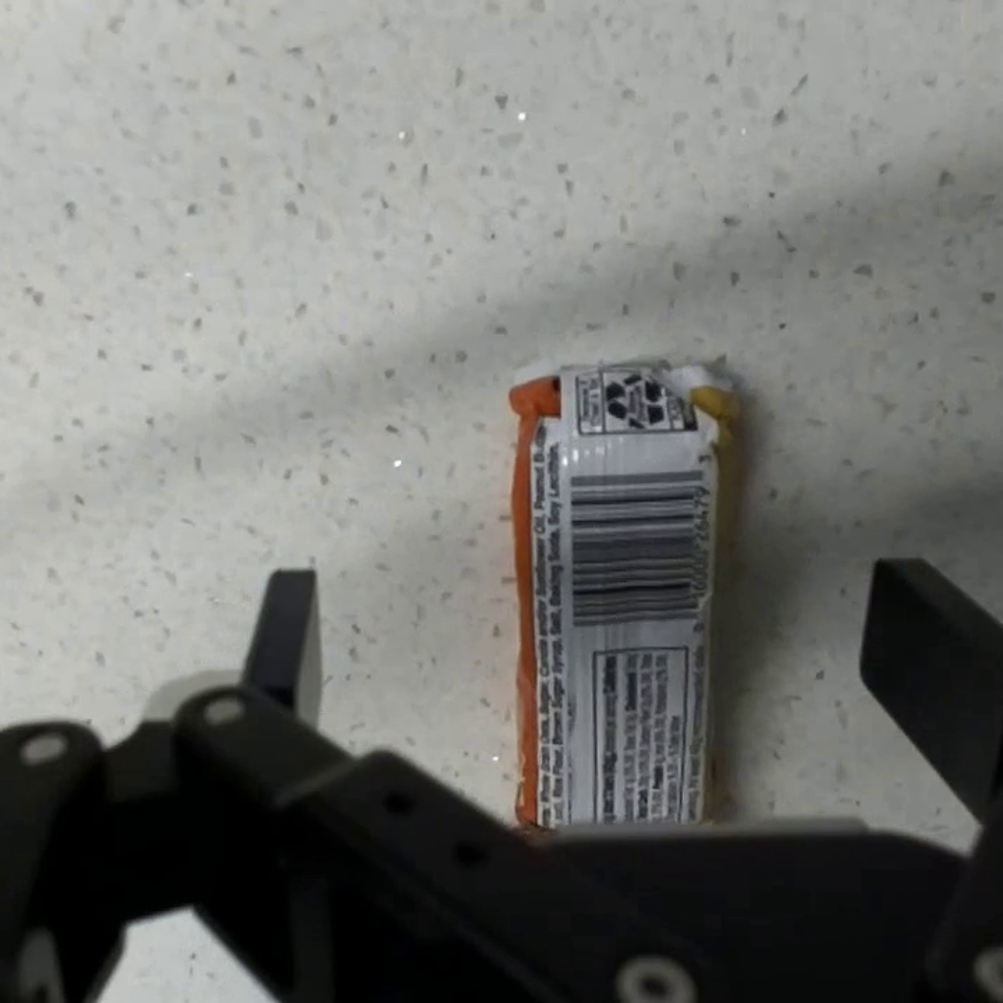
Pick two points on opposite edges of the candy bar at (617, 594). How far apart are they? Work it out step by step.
Physical size ≈ 3.8 cm
Opposite edges: (520, 594), (713, 594)
Apparent size = 713 - 520 = 193 px
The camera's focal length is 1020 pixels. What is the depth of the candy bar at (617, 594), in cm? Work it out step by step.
Distance from the camera = focal length · physical size / apparent size = 1020 · 3.8 / 193 = 20.1 cm
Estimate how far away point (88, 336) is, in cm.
21.6
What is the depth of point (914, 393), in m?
0.206
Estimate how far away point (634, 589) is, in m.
0.199
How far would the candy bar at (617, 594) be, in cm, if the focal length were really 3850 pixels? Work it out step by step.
Distance from the camera = focal length · physical size / apparent size = 3850 · 3.8 / 193 = 75.8 cm
